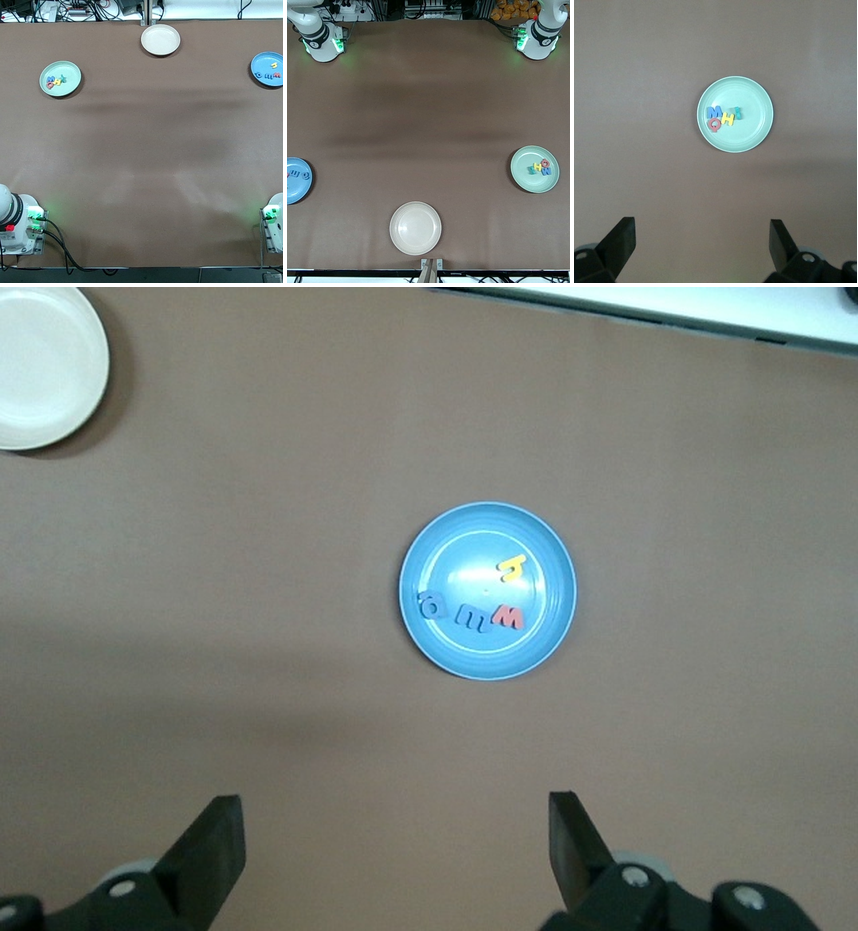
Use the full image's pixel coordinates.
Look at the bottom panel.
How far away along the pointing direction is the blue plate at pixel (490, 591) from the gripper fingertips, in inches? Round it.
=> About 17 inches
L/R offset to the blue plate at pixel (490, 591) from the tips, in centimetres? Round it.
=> 8 centimetres right
